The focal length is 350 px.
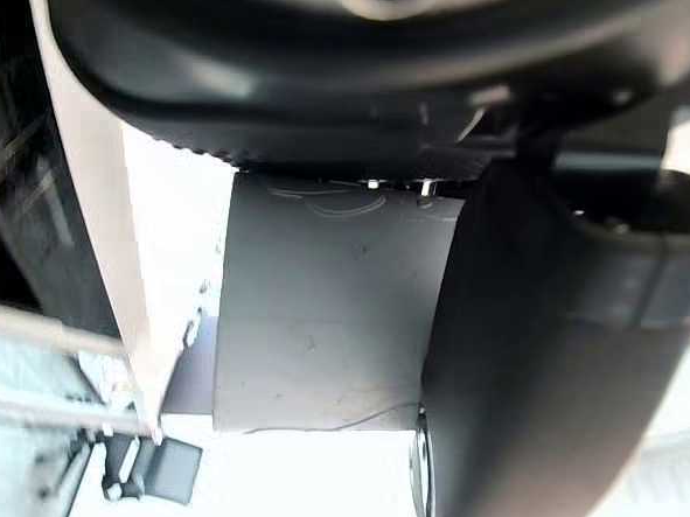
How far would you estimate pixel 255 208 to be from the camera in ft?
0.255

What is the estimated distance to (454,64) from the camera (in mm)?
43

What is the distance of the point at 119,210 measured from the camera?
32.5 centimetres

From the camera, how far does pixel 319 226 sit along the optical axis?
0.255ft

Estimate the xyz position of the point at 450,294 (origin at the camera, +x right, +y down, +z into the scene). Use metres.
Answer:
(0.019, 0.007, 0.063)

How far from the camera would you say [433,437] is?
6.7 centimetres

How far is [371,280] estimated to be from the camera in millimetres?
76

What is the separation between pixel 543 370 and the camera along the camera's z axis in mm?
45

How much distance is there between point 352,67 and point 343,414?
0.067 meters

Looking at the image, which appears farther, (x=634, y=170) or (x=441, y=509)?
(x=441, y=509)

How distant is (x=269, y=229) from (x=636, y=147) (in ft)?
0.207

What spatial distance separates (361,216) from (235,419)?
0.172 ft

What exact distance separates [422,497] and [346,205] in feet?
0.208

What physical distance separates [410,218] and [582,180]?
1.47 inches

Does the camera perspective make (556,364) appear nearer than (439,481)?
Yes

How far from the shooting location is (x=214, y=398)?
0.077 meters

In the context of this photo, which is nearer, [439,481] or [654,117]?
[654,117]

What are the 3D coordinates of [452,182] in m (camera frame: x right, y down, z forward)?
(0.023, -0.016, 0.074)

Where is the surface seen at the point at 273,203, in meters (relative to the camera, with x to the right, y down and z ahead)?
(-0.015, -0.012, 0.078)

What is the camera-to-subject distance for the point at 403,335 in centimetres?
7.5
